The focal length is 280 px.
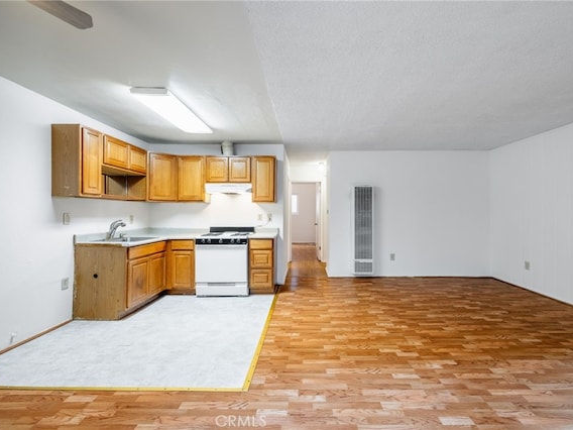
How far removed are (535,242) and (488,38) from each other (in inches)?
145

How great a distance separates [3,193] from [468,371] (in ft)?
13.3

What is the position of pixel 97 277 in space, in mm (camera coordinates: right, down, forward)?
(-2105, 694, 3270)

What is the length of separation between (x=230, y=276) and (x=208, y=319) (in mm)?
915

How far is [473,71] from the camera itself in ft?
7.14

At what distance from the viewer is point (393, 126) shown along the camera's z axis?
3684 mm

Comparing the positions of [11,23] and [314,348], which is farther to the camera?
[314,348]

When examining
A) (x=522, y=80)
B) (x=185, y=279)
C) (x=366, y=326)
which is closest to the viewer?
(x=522, y=80)

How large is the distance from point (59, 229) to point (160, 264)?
1.29 m

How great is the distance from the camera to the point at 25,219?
273 cm

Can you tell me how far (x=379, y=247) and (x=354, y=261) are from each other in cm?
56

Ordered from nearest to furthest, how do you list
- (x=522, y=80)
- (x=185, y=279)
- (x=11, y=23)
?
1. (x=11, y=23)
2. (x=522, y=80)
3. (x=185, y=279)

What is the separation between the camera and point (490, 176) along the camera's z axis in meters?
4.98

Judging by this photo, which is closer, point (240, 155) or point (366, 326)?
point (366, 326)

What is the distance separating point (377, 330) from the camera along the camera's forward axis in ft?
9.29

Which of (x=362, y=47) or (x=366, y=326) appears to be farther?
(x=366, y=326)

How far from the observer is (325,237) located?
675cm

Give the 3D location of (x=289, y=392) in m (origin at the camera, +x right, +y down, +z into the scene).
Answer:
(0.02, 1.18, 1.89)

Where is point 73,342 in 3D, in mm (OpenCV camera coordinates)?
(-1950, 1172, 2695)

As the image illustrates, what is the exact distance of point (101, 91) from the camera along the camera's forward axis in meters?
2.80

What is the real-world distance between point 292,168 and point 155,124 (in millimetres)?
3704

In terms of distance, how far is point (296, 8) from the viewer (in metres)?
1.55

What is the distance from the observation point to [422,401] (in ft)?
5.76
